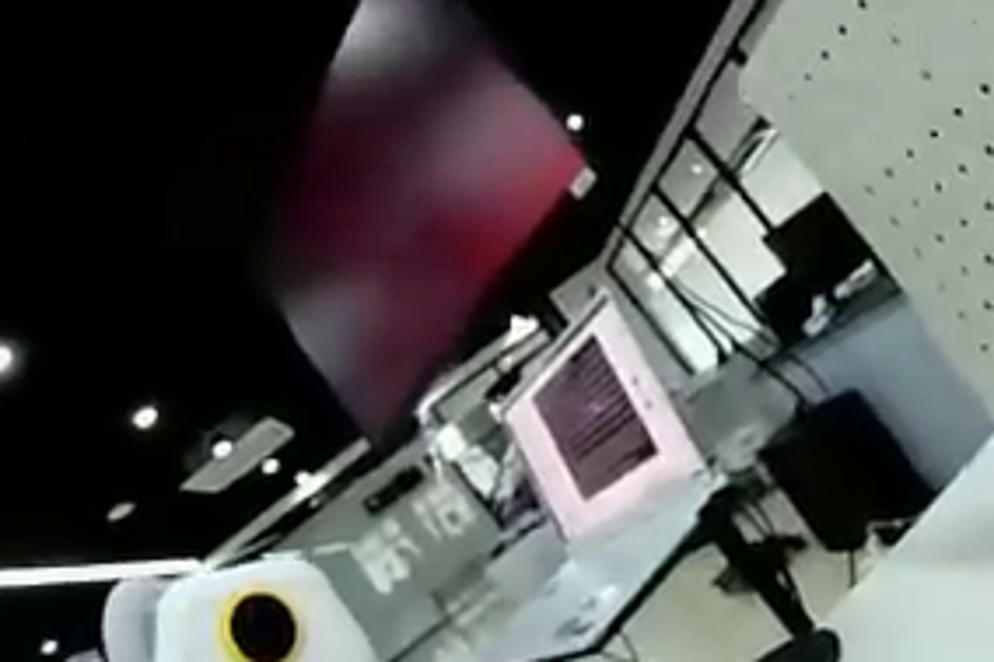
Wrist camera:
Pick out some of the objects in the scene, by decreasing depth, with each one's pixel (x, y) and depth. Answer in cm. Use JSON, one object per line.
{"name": "computer monitor", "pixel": [817, 246], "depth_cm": 281.9}
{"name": "computer monitor", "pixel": [600, 436], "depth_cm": 90.0}

